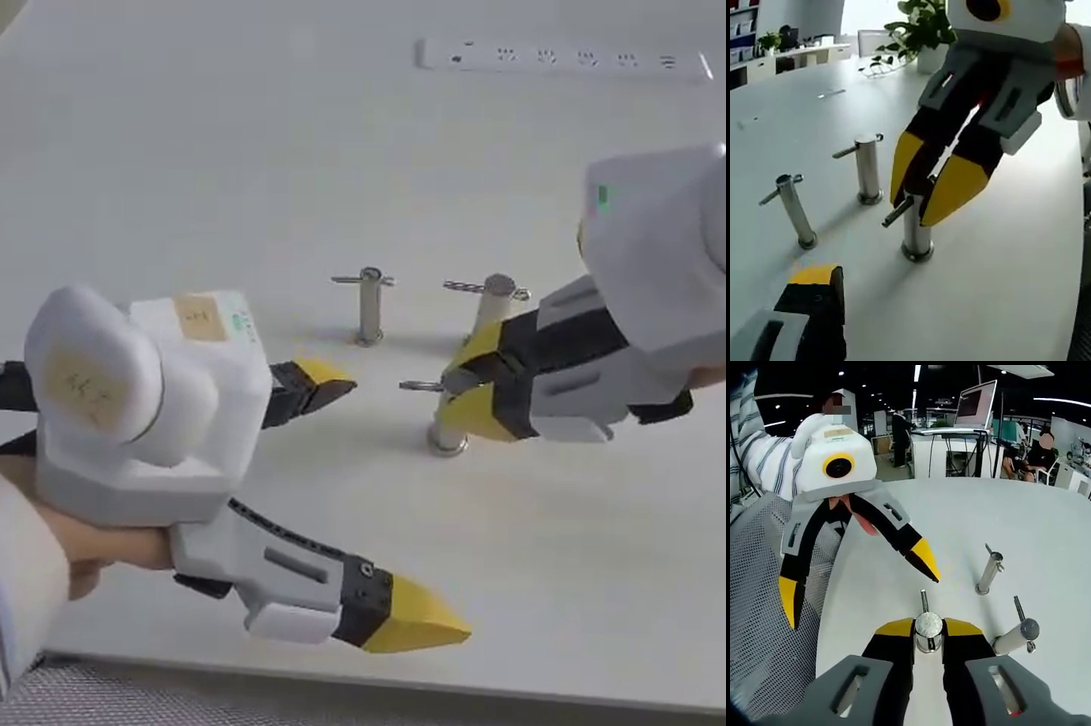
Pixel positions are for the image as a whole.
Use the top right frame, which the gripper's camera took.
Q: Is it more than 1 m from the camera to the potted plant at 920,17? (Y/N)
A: N
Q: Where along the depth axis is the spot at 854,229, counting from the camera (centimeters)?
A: The camera is 19.3 cm from the spot at 854,229.
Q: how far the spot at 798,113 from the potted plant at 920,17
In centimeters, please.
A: It's about 58.7 cm.
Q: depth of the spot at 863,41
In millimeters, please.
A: I'd estimate 1434 mm.
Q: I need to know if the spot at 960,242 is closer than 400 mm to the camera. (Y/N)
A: Y
